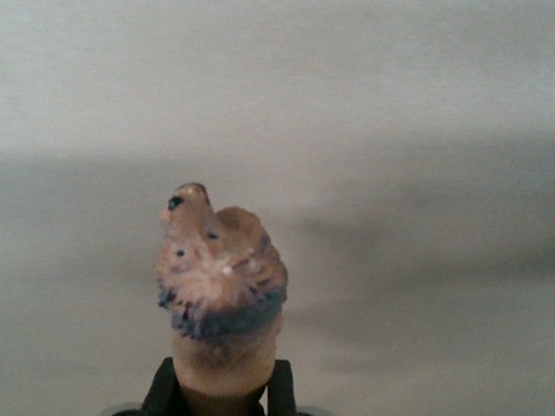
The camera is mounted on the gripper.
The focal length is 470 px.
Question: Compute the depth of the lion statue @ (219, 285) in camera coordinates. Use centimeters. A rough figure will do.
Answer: Looks like 10cm.

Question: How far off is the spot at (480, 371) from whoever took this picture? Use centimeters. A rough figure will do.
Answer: Approximately 24cm.

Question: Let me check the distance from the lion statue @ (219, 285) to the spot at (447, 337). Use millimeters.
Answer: Close to 169mm.

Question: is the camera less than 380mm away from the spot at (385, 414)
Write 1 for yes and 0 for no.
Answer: 1

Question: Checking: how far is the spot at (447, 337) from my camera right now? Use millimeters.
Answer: Its depth is about 233mm.

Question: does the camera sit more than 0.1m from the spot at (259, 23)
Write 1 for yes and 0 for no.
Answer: 1

